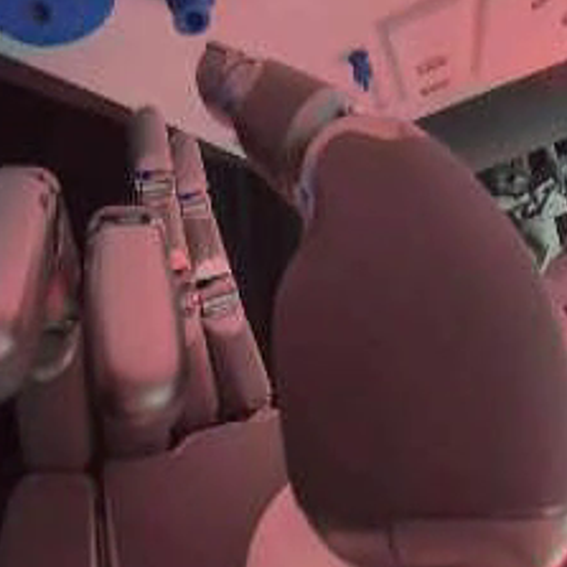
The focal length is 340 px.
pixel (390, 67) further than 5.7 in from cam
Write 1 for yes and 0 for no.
1
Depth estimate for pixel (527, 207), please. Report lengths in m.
1.352 m.
